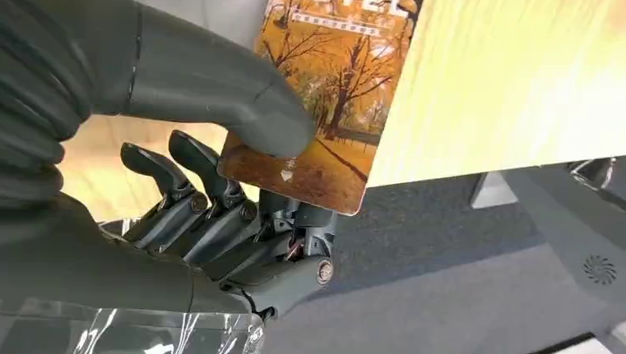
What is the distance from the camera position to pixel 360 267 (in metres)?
1.564

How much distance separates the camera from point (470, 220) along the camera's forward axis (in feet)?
5.432

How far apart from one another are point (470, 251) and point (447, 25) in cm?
179.7

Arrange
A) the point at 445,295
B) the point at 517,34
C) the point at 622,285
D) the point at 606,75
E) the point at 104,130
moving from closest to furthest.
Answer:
the point at 104,130
the point at 517,34
the point at 606,75
the point at 622,285
the point at 445,295

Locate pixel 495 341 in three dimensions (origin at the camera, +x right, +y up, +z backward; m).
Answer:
(1.281, -1.156, -2.473)

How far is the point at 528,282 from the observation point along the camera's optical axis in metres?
2.175

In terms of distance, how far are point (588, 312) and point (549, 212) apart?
2.244 metres

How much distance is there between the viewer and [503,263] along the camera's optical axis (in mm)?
1952

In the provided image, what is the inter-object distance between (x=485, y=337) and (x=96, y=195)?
9.066 feet

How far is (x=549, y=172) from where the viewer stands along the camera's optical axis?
1360 mm

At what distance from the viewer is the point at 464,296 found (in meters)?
1.996

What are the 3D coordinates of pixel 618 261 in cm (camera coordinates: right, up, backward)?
(89.5, -24.9, -104.6)

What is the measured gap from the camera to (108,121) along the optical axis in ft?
0.579

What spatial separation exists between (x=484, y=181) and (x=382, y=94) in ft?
5.074

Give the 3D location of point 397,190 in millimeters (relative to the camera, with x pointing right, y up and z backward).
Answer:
(334, -56, -1414)

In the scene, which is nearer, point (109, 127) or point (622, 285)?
point (109, 127)

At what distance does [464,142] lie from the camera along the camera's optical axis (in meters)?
0.256

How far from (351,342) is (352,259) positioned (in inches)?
23.81

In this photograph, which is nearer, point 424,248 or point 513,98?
point 513,98

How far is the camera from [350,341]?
1.828 m

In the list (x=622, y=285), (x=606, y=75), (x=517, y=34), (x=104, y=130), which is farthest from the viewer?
(x=622, y=285)

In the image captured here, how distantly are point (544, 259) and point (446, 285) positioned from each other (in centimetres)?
69.4

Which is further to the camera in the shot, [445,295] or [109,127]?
[445,295]
